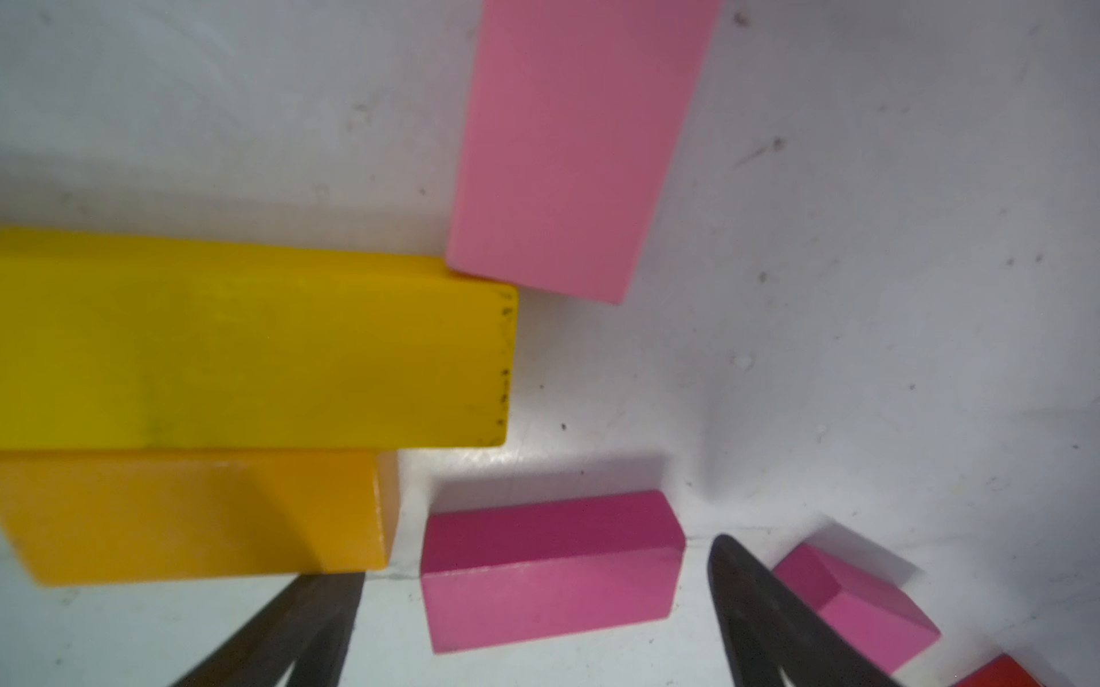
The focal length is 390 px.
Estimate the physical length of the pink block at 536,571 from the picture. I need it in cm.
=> 5.8 centimetres.
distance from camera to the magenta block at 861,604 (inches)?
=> 4.3 inches.
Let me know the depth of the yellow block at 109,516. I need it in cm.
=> 6.3 centimetres.
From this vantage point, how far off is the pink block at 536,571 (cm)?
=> 8.3 centimetres.
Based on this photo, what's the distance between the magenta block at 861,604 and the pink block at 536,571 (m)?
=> 0.098 metres.
